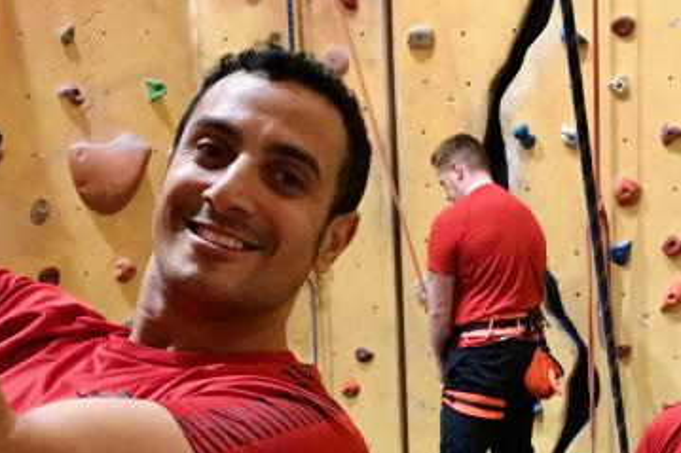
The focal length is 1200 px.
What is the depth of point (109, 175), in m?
3.711
